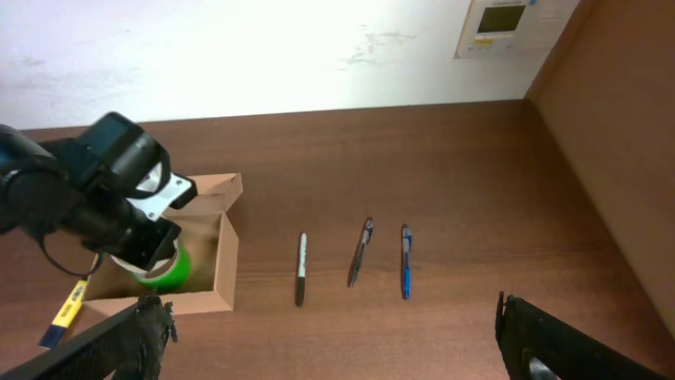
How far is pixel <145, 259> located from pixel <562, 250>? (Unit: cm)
They're about 68.5cm apart.
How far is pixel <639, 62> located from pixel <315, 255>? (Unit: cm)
They're about 63.8cm apart.
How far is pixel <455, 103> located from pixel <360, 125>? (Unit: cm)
They're about 25.2cm apart.
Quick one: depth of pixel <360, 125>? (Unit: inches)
Roughly 32.1in from the viewpoint.
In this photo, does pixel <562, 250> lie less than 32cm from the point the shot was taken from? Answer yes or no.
no
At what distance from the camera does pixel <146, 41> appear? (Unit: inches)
It's 26.0in away.
